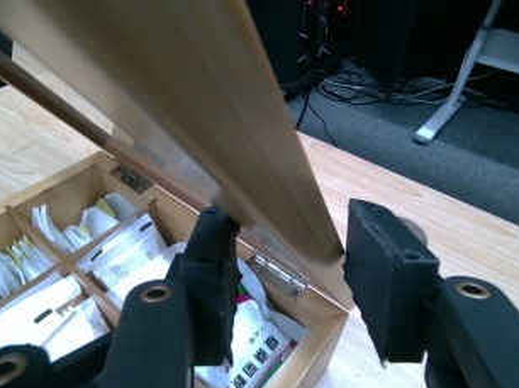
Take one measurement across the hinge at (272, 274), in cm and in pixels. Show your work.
Actual span ≈ 3.3 cm
Endpoints: (253, 262), (301, 292)
Span in pixels = √((301 - 253)² + (292 - 262)²) = 57 px
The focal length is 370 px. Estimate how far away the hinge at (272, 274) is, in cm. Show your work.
Depth = focal length · actual span / span in pixels = 370 · 3.3 / 57 = 21.4 cm
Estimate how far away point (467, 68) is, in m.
1.63
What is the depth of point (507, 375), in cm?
5.0
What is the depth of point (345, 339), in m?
0.27
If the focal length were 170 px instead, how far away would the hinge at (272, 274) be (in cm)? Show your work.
Depth = focal length · actual span / span in pixels = 170 · 3.3 / 57 = 9.8 cm
